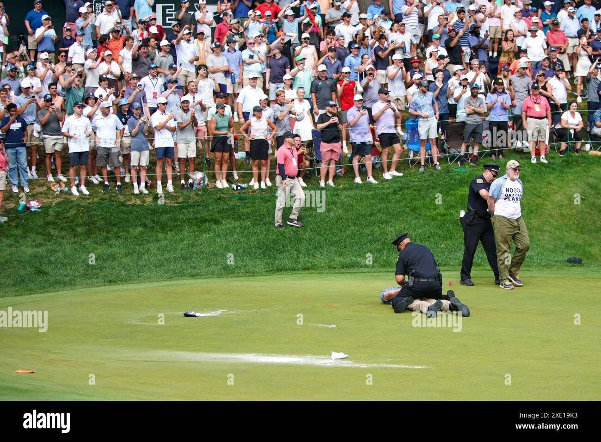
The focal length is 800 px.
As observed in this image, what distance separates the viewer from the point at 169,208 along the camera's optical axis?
2267cm

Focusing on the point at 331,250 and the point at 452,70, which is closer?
the point at 331,250

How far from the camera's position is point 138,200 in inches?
912

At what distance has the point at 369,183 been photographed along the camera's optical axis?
2428 cm

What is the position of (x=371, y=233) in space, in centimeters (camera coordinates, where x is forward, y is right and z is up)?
(2111, 187, -32)

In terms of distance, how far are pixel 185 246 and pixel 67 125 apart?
5532 millimetres

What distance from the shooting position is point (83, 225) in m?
21.7

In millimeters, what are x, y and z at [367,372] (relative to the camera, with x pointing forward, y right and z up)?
(8805, 740, -1667)

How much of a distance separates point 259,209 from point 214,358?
13.2m

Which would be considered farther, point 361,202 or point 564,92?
point 564,92

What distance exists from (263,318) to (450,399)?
534 cm

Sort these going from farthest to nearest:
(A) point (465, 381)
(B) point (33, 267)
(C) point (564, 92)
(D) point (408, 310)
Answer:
(C) point (564, 92), (B) point (33, 267), (D) point (408, 310), (A) point (465, 381)

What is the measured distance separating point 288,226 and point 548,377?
13.6 m

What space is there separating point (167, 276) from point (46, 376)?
986 centimetres

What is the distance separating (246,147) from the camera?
24656 millimetres

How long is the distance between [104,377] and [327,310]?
5395 millimetres

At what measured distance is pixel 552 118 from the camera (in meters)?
27.1

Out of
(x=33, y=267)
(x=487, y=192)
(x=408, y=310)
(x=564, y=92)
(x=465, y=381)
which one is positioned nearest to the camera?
(x=465, y=381)

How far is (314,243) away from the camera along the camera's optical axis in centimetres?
2070

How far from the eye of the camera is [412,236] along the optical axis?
20.7 meters

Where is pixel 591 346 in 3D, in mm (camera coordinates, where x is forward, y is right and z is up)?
(10055, 3658, -1572)

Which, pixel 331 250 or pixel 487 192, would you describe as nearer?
pixel 487 192

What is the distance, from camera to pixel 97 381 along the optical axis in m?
8.27
